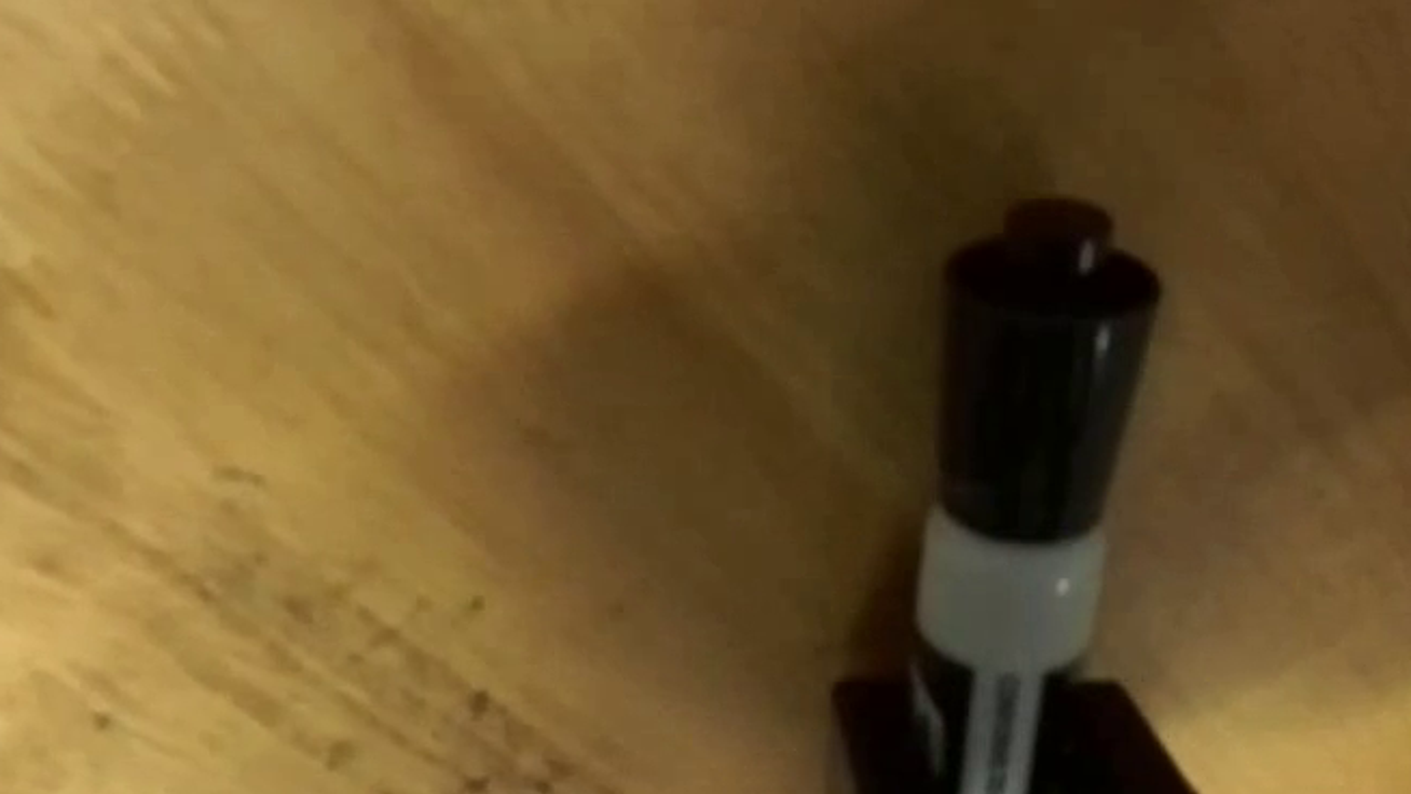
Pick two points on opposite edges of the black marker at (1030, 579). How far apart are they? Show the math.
Physical span ≈ 1.7 cm
Opposite edges: (923, 558), (1098, 593)
Span in pixels = sqrt((1098 - 923)^2 + (593 - 558)^2) = 178 px
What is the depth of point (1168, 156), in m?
0.142
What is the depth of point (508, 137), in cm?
13.7
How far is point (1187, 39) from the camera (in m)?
0.136
